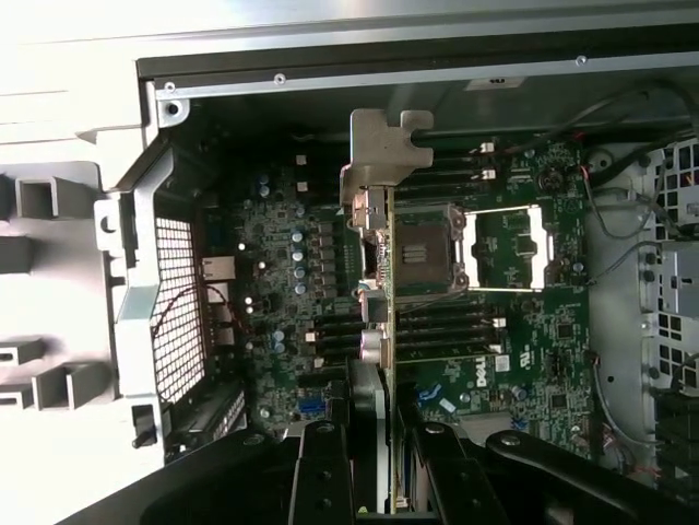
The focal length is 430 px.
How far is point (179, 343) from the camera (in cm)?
27.3
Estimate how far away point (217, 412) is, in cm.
27.5
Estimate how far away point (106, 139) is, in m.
0.196
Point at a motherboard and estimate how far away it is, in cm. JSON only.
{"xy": [488, 268], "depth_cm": 34.8}
